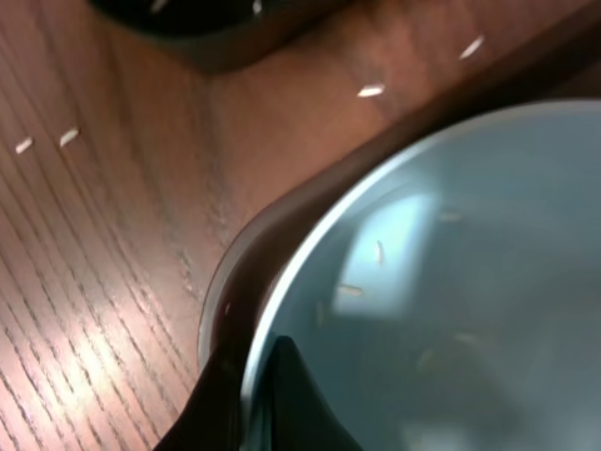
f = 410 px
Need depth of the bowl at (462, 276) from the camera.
12.2cm
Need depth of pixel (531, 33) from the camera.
12.3cm
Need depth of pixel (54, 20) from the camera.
11.4cm
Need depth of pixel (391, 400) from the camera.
12.2cm
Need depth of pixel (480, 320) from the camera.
12.4cm
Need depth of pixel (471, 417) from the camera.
12.5cm
